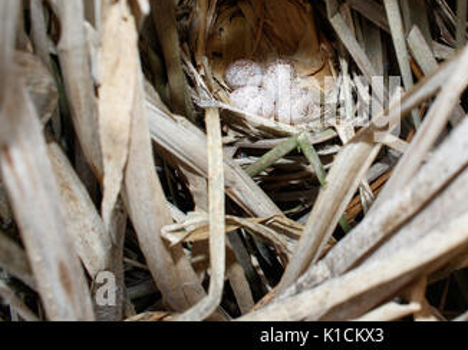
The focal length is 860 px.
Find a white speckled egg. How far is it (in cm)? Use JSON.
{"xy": [253, 101], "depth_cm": 34.6}
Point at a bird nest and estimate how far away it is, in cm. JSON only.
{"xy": [256, 42], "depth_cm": 36.6}
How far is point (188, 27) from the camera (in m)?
0.330
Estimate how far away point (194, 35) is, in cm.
33.2
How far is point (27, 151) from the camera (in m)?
0.210
